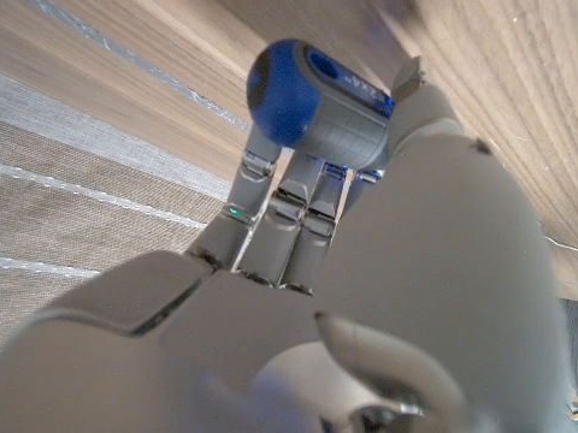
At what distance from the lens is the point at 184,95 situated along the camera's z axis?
0.267 metres

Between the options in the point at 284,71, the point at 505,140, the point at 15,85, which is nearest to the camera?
the point at 284,71

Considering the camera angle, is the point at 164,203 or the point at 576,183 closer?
the point at 576,183

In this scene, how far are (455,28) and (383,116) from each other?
0.057 meters

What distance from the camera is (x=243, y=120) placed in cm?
27.3

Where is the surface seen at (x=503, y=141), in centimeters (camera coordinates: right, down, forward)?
(14.1, -4.6, 15.8)

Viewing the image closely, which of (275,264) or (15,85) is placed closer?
(275,264)

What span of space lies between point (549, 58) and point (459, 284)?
12.3 centimetres

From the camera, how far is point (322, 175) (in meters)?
0.118

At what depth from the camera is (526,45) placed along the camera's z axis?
0.333ft

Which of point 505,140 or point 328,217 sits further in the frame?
point 505,140

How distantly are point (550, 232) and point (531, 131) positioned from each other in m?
0.192

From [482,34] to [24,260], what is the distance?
54.1 cm

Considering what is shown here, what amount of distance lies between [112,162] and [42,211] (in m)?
0.102

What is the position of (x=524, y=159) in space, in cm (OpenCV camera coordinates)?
(16.4, -3.7, 16.5)

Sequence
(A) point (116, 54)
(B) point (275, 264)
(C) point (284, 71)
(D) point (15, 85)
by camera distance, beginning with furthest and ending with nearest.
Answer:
(D) point (15, 85), (A) point (116, 54), (B) point (275, 264), (C) point (284, 71)

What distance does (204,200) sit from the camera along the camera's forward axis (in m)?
0.525

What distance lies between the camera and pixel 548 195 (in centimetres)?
19.3

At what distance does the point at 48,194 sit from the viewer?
424mm

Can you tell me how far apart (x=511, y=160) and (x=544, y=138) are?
3.0 centimetres

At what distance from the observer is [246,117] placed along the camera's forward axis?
0.263 metres

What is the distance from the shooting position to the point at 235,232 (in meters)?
0.109

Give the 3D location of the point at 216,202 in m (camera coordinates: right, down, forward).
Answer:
(-0.133, -0.023, 0.536)
